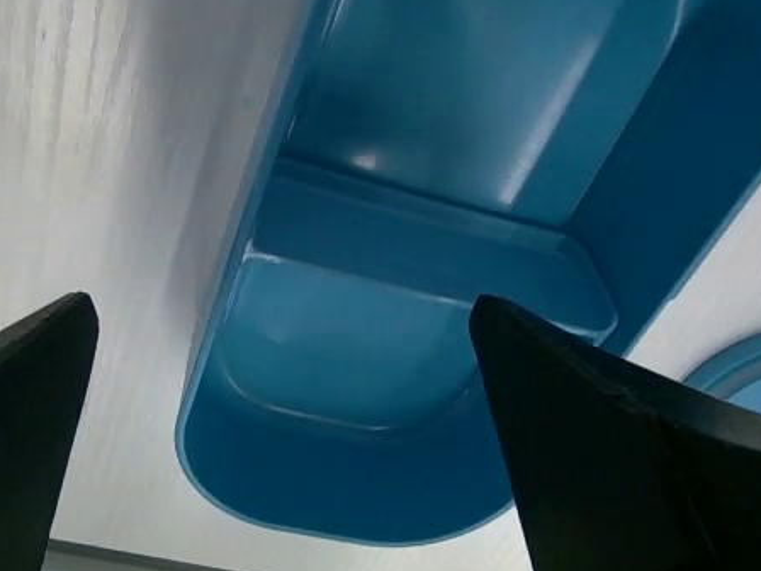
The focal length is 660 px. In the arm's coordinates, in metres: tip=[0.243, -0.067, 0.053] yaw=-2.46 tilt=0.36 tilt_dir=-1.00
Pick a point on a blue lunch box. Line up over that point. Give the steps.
Blue lunch box: at (481, 157)
Where the gripper would land: (283, 222)
Gap right in the picture: about 0.054 m
Gap up in the picture: about 0.021 m
Picture right, in the arm's axes = (cos(yaw), sin(yaw)) = (cos(-2.46), sin(-2.46)) = (-0.777, -0.630)
Picture up, in the arm's axes = (-sin(yaw), cos(yaw)) = (0.630, -0.777)
Move = gap right * picture right + gap up * picture up = 0.054 * (-0.777, -0.630) + 0.021 * (0.630, -0.777) = (-0.029, -0.050) m
New position = tip + move = (0.243, -0.067) + (-0.029, -0.050) = (0.214, -0.117) m
Distance to move = sqrt((-0.029)^2 + (-0.050)^2) = 0.058 m
Already lined up (within 0.02 m)? 0.058 >= 0.02, so no
